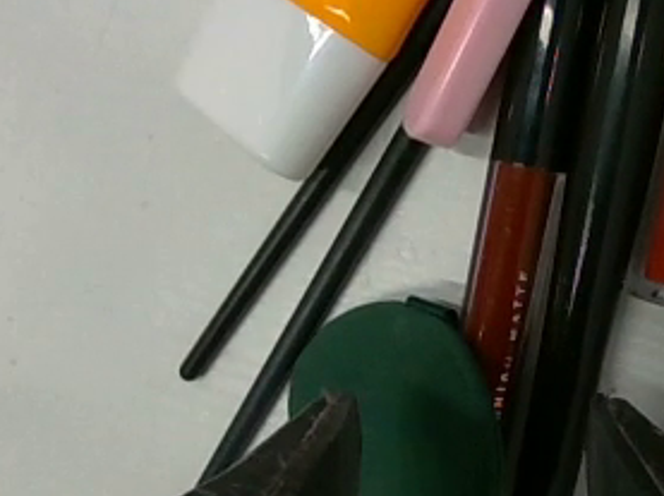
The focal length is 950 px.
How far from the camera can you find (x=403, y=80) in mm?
174

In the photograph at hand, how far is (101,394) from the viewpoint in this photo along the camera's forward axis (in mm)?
213

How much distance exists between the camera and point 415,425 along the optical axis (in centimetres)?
16.7

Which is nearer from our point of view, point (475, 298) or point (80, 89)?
point (475, 298)

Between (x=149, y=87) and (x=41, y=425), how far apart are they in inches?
3.17

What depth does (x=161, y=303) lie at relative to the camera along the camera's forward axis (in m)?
0.20

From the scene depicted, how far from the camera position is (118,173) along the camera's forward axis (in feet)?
0.68

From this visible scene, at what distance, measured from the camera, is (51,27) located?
0.695 feet

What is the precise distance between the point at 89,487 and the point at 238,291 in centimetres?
6.1

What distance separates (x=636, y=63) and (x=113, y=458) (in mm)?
139

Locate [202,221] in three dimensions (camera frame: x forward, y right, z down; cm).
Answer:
(19.8, -2.6, -0.5)

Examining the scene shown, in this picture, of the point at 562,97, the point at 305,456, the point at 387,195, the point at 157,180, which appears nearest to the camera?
the point at 305,456

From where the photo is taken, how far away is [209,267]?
0.652ft

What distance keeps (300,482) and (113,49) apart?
0.414 feet

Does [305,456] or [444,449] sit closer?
[305,456]

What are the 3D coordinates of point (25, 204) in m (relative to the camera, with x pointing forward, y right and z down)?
(0.219, -0.066, -0.009)

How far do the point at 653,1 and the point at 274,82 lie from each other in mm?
66

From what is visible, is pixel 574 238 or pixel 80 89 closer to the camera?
pixel 574 238

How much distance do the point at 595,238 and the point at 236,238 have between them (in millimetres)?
75

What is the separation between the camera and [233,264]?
196mm

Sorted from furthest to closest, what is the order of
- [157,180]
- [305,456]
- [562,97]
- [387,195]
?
1. [157,180]
2. [387,195]
3. [562,97]
4. [305,456]

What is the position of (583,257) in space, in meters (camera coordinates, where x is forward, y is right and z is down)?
(0.155, 0.042, 0.002)

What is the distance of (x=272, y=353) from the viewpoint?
193 mm
